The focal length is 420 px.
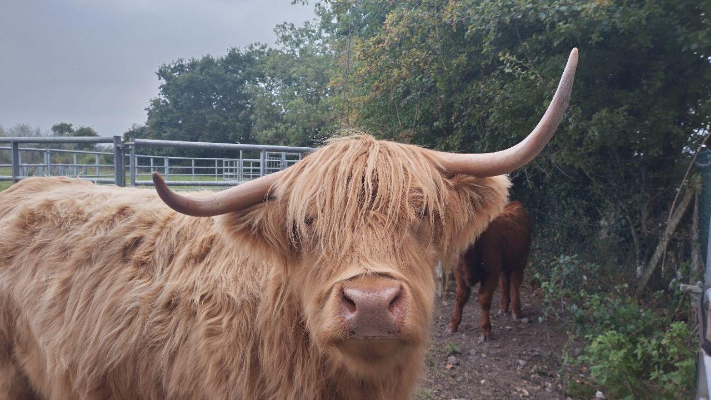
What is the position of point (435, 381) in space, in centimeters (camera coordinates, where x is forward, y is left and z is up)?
(408, -77, -175)

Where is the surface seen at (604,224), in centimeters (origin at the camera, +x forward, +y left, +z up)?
(523, -307, -31)

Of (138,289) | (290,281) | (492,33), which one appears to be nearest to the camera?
(290,281)

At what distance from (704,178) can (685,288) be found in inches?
72.8

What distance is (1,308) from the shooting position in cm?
257

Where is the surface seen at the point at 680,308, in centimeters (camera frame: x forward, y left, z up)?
(357, -274, -92)

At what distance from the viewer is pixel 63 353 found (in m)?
2.22

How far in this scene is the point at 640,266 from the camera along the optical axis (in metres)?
4.62

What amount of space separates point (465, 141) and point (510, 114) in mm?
1416

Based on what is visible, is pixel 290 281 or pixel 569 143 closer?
pixel 290 281

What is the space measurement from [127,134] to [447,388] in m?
31.2

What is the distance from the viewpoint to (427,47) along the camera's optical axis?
5.46m

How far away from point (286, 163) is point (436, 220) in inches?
228

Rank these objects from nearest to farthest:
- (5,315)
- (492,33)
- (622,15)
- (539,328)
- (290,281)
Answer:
1. (290,281)
2. (5,315)
3. (622,15)
4. (492,33)
5. (539,328)

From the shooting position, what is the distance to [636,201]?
15.6 ft

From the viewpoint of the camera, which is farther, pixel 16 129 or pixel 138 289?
pixel 16 129

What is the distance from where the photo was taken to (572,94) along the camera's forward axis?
163 inches

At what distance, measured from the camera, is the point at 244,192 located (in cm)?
171

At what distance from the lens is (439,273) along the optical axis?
22.1 ft

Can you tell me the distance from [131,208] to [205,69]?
117ft

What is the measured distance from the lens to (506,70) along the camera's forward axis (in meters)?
4.20

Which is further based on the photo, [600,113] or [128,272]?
[600,113]

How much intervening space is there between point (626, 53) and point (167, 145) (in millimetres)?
4985
